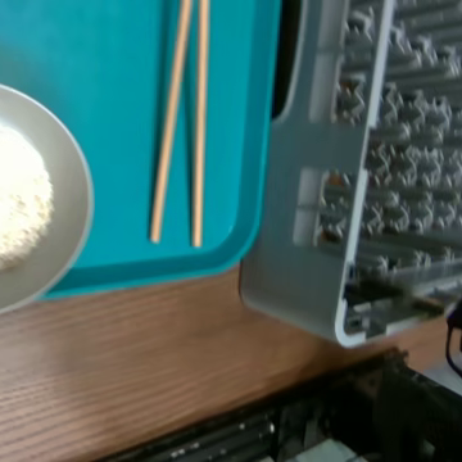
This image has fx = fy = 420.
Input: Across and up/down, how far is the chopstick seen at (181, 44) from where the TCP is pointing? Tell me briefly.
Output: The move is 0.2 cm right and 6.3 cm up.
Input: What's the forward offset of the chopstick seen at (181, 44) from the fingertips along the tool axis? Tell me briefly.
Output: 23.4 cm ahead.
